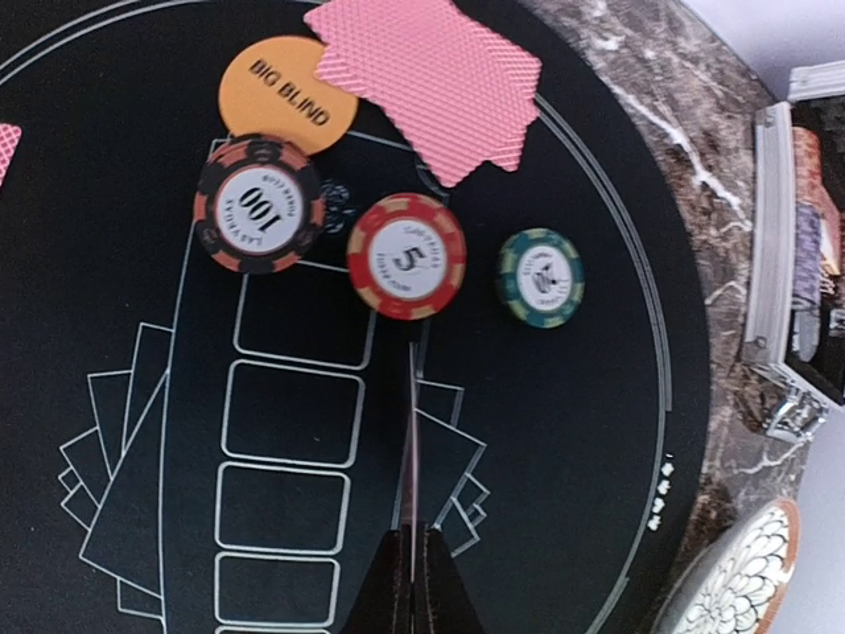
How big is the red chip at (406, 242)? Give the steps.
Real size ≈ 4.3 cm
Edge pixels: (406, 193), (406, 320)
Size in pixels = 320 − 193 = 127 px
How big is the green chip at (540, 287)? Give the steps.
Real size ≈ 3.9 cm
Edge pixels: (540, 229), (540, 328)
Size in pixels = 328 − 229 = 99 px
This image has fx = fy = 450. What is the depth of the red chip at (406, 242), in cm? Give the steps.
Depth = focal length × real size ÷ size in pixels = 450 × 4.3 ÷ 127 = 15.2 cm
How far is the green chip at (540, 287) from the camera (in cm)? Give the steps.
Depth = focal length × real size ÷ size in pixels = 450 × 3.9 ÷ 99 = 17.7 cm
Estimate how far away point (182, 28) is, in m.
0.13
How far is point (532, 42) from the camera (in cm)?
18.1
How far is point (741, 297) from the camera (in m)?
0.24
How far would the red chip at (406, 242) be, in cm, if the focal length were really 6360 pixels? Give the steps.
Depth = focal length × real size ÷ size in pixels = 6360 × 4.3 ÷ 127 = 215.3 cm
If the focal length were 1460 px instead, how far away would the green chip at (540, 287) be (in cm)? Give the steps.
Depth = focal length × real size ÷ size in pixels = 1460 × 3.9 ÷ 99 = 57.5 cm
